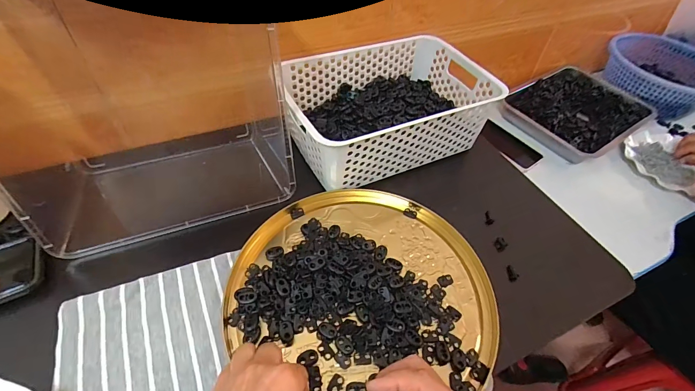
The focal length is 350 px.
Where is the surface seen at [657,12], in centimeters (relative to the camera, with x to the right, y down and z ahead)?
(86.4, -51.1, 97.8)

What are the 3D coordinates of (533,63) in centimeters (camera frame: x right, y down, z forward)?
(46.5, -33.0, 87.6)

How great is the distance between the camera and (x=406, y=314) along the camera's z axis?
0.380 metres

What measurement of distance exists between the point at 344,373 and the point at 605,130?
2.500 feet

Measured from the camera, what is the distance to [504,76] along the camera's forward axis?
0.848 m

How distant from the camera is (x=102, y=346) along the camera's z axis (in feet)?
1.166

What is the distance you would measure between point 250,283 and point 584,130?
2.418ft

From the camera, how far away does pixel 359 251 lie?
0.418 m

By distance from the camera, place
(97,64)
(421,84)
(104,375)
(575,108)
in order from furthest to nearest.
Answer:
(575,108), (421,84), (97,64), (104,375)

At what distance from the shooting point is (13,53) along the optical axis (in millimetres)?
416

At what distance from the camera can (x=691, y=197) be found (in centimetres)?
68.8

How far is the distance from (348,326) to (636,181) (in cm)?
71.4

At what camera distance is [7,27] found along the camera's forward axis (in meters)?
0.391

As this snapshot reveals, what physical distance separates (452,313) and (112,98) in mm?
533

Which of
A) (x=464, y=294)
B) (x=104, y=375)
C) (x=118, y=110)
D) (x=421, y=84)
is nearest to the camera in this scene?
(x=104, y=375)

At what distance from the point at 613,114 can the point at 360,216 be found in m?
0.750

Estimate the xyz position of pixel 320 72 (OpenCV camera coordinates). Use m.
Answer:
(-0.044, -0.199, 0.568)

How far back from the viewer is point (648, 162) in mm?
756

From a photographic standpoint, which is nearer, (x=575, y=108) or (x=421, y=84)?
(x=421, y=84)

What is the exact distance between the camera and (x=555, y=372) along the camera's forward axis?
1.068 metres

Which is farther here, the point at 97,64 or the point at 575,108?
the point at 575,108

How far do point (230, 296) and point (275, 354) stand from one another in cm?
11.2

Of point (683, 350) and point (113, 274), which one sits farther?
point (683, 350)
